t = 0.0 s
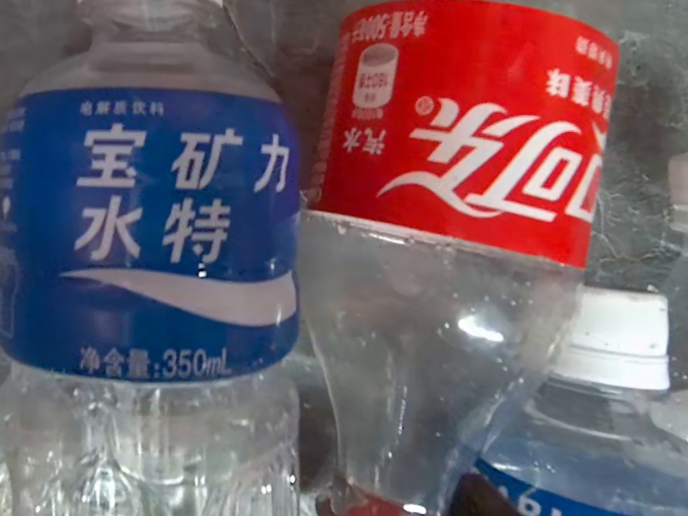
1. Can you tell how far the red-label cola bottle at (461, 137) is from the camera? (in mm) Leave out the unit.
135
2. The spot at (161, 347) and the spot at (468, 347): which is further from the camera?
spot at (468, 347)
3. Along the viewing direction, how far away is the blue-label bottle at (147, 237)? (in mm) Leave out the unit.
106
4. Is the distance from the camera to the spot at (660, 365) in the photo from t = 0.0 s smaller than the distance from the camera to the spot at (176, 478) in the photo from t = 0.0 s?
no
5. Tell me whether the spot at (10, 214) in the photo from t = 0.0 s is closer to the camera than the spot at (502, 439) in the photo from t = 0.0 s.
yes
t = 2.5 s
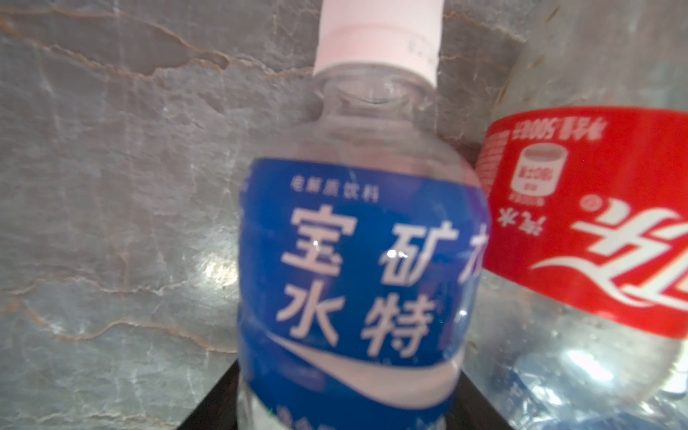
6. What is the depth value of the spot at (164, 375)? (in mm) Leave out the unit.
104
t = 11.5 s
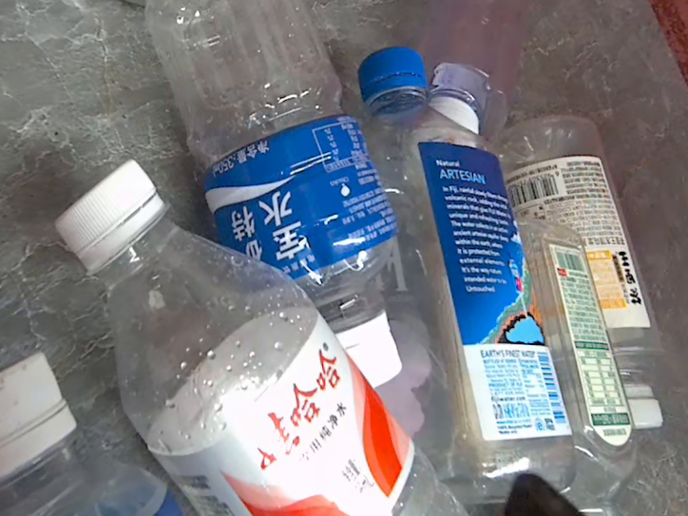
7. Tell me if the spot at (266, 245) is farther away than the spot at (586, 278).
no
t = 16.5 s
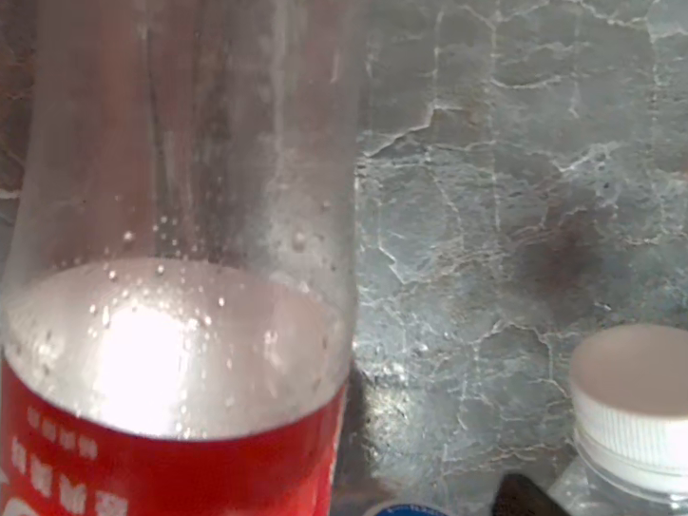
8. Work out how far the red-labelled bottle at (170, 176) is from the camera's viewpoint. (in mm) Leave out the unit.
139
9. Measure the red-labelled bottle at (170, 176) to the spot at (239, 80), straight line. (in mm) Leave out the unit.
25
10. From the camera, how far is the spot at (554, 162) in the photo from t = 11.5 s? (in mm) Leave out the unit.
382
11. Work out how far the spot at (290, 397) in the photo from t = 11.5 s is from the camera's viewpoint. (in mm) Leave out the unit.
191
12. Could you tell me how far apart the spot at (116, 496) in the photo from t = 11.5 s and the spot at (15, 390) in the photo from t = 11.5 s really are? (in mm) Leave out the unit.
34
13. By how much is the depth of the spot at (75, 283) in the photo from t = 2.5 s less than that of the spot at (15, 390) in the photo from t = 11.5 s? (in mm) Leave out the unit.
56
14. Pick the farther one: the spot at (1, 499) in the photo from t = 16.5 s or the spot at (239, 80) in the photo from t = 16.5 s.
spot at (239, 80) in the photo from t = 16.5 s
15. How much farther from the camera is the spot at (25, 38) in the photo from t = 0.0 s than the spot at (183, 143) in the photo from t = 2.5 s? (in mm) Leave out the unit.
54
